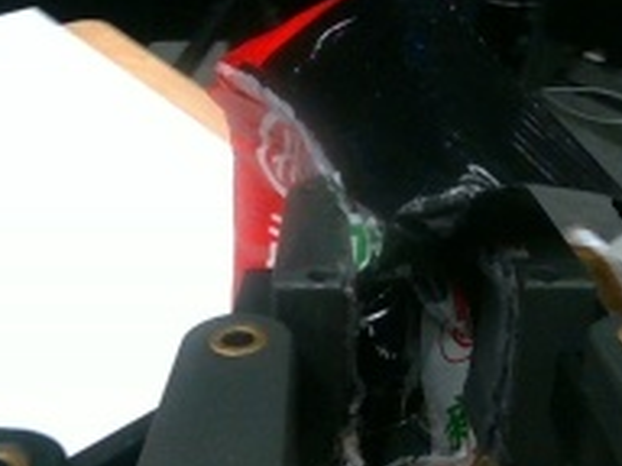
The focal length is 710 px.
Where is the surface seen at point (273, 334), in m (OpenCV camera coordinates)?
(-0.004, 0.011, 0.074)

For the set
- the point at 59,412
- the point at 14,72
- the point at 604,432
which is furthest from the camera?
the point at 14,72

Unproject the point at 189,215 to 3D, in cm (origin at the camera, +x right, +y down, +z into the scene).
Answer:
(-8.0, -1.2, 46.9)

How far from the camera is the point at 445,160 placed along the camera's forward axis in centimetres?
8.9

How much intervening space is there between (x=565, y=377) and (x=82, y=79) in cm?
58.5

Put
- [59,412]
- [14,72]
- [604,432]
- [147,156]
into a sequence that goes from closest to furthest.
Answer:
[604,432], [59,412], [147,156], [14,72]

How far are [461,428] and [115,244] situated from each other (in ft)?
1.225

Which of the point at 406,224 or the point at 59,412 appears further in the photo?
the point at 59,412

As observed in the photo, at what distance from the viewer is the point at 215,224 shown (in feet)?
1.518

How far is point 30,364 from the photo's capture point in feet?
1.210

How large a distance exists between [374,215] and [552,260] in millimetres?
22

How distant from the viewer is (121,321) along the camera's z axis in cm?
39.4

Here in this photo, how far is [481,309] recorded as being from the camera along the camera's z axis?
0.088 meters

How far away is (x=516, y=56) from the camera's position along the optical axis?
182.9 centimetres

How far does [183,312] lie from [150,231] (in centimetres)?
7.6

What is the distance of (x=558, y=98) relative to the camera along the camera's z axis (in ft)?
6.371

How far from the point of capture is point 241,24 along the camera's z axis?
5.443 feet

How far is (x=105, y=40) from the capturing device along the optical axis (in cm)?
67.8

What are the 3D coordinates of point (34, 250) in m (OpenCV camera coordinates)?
(-0.169, 0.010, 0.434)

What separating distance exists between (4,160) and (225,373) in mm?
488

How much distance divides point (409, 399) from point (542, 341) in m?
0.023

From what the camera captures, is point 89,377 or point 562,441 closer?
point 562,441
